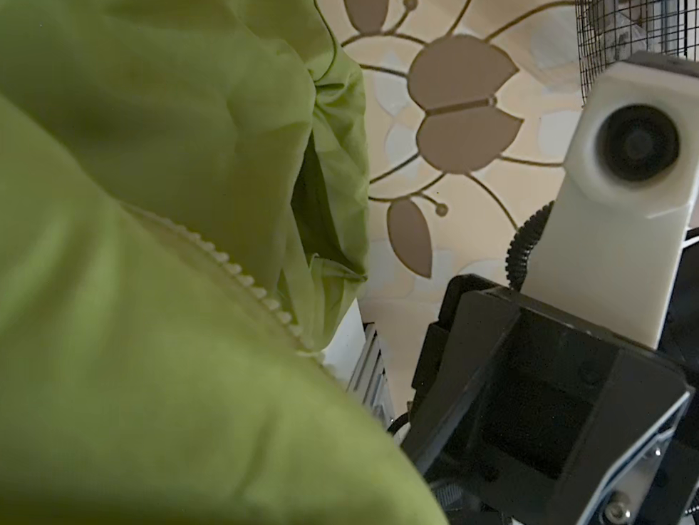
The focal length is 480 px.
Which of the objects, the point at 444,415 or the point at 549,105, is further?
the point at 549,105

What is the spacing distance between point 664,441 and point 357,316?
504 mm

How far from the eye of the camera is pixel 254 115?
0.268m

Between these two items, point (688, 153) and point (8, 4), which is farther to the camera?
point (8, 4)

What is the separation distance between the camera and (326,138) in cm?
32.8

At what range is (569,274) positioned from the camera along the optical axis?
15.3 centimetres

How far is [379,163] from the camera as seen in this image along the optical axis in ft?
2.118

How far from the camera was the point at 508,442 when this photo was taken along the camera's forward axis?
0.157 metres

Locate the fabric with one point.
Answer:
(50, 398)

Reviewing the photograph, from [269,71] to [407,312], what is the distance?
47.3 centimetres

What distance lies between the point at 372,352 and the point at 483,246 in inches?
8.20

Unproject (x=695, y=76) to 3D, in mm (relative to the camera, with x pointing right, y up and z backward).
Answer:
(92, 46, -115)

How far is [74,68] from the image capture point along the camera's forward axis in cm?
18.8

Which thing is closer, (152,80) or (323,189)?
(152,80)

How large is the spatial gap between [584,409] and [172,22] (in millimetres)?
227

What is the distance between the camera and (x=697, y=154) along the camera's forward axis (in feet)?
0.385

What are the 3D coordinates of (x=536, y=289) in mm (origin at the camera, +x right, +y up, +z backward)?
(68, -9, -162)

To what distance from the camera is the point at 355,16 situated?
0.607 meters
